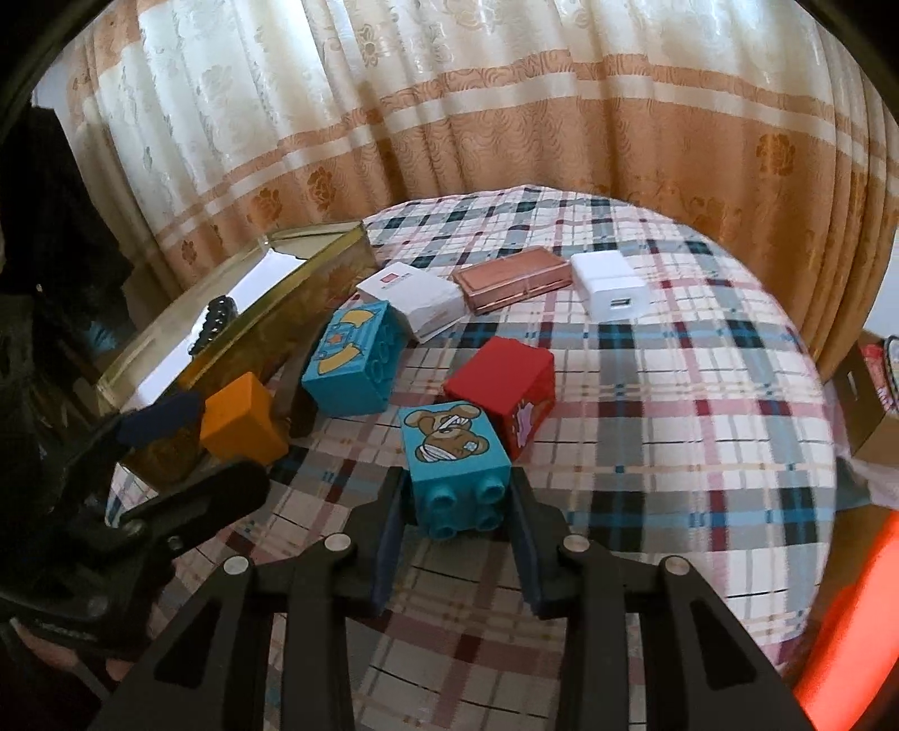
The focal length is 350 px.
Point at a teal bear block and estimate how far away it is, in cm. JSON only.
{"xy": [460, 468], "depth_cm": 10.1}
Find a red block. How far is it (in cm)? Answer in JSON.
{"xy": [510, 377], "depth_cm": 13.3}
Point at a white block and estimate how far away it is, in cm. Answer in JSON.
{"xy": [610, 288], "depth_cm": 17.6}
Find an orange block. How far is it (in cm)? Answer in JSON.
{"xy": [235, 427], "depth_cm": 15.1}
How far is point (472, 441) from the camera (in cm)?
11.0
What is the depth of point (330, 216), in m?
0.541
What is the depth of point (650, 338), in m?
0.166
